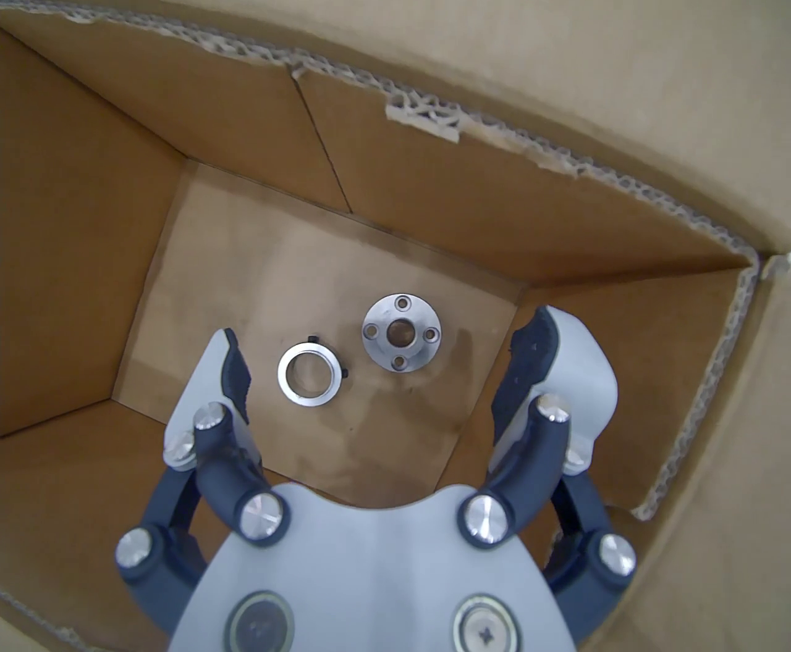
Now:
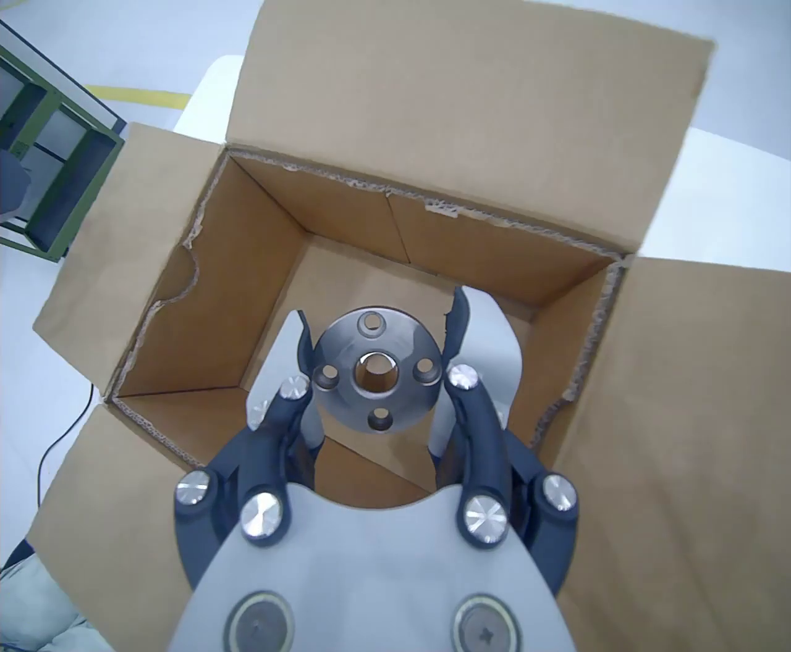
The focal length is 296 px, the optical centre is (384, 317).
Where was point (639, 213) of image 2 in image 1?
out of view
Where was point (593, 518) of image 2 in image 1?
out of view
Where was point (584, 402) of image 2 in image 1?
[674, 528]
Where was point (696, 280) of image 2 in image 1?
out of view
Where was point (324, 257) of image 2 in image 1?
[218, 201]
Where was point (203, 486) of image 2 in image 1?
on the gripper
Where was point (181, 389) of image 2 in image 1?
[0, 433]
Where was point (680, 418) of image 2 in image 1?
out of view
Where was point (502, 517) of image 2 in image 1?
on the gripper
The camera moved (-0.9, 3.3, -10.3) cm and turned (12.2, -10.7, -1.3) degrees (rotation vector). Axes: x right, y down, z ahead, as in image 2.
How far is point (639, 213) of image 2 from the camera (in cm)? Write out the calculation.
In image 1: out of view, so can't triangulate
Estimated depth ≈ 14.7 cm
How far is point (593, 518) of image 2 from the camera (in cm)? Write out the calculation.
In image 1: out of view, so can't triangulate
Estimated depth ≈ 12.7 cm
